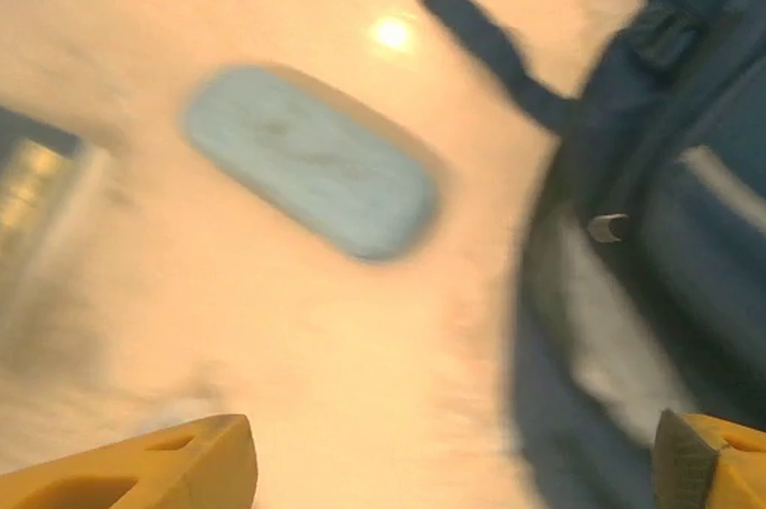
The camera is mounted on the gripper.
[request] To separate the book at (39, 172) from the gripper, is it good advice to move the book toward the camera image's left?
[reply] Yes.
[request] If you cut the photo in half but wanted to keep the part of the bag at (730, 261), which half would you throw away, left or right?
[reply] Left.
